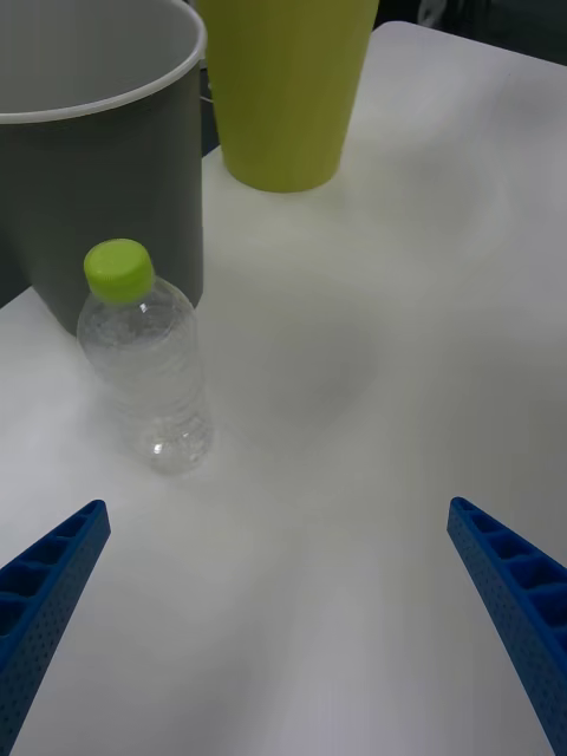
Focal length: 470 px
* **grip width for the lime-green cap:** 1.2 inches
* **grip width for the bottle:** 2.3 inches
